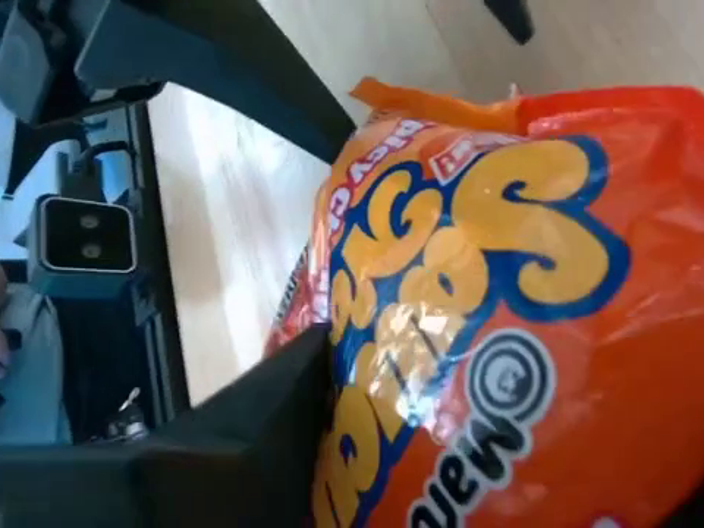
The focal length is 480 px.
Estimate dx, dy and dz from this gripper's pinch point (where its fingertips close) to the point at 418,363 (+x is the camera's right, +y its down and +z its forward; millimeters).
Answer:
(-7, -3, -38)

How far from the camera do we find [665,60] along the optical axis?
10.0 cm

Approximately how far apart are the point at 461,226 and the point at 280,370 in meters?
0.037

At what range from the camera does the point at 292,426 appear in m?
0.072

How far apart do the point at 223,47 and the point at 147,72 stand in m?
0.022

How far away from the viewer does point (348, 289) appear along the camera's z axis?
8.8cm

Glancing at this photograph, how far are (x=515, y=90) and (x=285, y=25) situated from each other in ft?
0.406

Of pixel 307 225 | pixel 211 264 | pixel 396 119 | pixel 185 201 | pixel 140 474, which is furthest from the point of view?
pixel 185 201

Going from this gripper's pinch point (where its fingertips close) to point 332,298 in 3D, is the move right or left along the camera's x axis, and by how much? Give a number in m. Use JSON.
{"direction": "left", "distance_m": 0.020}

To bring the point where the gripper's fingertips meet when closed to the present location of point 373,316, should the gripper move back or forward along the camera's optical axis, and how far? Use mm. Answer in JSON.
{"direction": "back", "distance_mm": 29}

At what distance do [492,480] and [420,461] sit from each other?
0.011m

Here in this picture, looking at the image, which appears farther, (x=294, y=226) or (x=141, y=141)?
(x=141, y=141)

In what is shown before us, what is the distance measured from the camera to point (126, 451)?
3.6 cm

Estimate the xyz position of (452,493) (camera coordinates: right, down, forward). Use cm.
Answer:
(1.4, 3.2, 6.5)

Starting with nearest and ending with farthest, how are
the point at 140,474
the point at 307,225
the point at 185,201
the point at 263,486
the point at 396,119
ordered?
1. the point at 140,474
2. the point at 263,486
3. the point at 396,119
4. the point at 307,225
5. the point at 185,201

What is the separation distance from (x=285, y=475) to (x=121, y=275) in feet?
0.694

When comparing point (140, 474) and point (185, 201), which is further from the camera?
point (185, 201)

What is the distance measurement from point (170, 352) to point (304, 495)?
0.185 metres

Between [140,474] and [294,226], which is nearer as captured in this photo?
[140,474]

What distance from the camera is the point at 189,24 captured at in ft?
0.390

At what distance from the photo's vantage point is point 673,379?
52mm

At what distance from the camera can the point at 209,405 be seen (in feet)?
0.221

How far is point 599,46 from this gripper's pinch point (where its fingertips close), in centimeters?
8.2

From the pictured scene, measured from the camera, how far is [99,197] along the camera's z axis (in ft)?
0.881

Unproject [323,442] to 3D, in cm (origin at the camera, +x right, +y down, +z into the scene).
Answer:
(-0.5, 3.2, 8.6)

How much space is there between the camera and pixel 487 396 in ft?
0.203

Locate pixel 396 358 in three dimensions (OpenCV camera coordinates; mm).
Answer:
(7, 15, 73)
